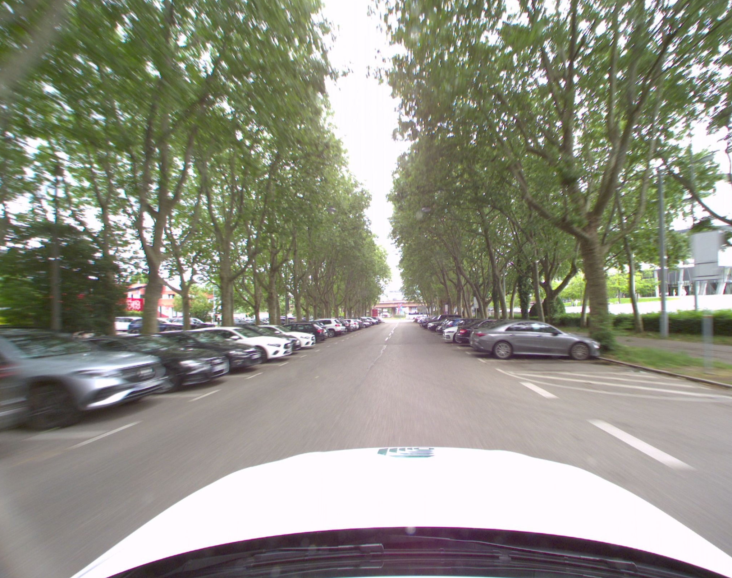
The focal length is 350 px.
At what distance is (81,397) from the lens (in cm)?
590

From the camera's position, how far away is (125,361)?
662 cm

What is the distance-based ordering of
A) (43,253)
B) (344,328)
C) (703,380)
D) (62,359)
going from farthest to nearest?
(344,328)
(43,253)
(703,380)
(62,359)

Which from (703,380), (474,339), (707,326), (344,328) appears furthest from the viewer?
(344,328)

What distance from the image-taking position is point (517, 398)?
6039mm

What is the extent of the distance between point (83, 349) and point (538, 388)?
29.8 feet

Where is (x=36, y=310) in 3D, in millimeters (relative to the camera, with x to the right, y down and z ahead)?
(-16451, 1147, 19478)

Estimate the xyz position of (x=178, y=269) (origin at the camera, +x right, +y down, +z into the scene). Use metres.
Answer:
(-14.75, -1.39, 29.93)

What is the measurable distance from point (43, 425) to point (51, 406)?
0.33 meters

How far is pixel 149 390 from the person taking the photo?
22.3ft

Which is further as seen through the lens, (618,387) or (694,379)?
(694,379)

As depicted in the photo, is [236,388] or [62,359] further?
[236,388]

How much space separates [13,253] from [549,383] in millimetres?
25225

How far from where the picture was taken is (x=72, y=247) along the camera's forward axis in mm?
20521

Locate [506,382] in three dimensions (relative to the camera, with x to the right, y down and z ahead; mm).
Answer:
(3252, 2117, 7587)

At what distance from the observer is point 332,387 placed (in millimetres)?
7748

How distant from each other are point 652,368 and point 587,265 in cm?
549

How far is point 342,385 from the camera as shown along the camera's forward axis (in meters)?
7.84

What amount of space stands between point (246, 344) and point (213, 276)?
37.0 m

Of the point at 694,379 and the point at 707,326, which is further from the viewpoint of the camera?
the point at 707,326

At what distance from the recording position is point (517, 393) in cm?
636

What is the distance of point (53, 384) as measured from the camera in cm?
621

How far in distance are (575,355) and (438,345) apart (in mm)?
7469
